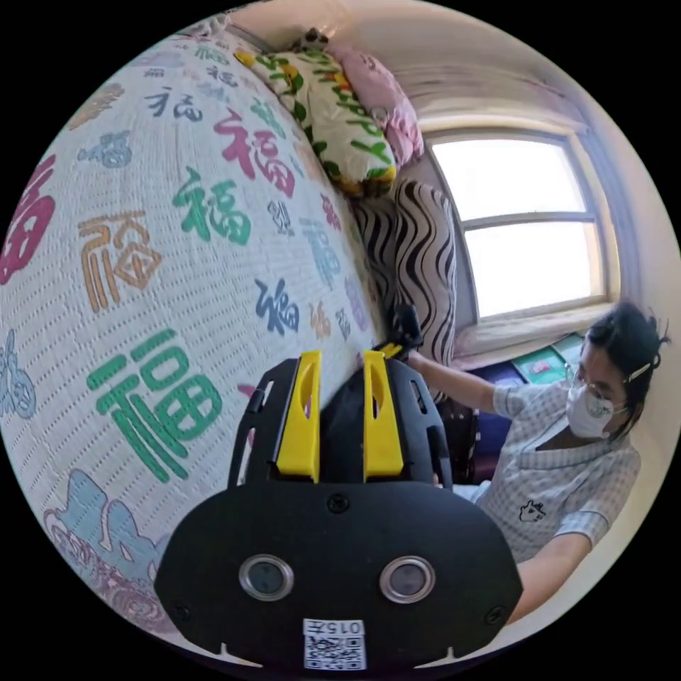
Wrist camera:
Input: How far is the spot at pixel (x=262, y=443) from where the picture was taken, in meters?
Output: Approximately 0.07 m
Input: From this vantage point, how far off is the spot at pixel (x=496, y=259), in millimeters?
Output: Approximately 1056 mm
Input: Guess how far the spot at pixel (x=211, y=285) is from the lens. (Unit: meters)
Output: Approximately 0.15 m
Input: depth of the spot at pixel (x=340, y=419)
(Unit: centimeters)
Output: Approximately 29 cm
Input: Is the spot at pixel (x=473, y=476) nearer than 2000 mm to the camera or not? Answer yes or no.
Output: Yes
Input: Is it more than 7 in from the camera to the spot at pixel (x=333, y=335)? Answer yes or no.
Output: Yes
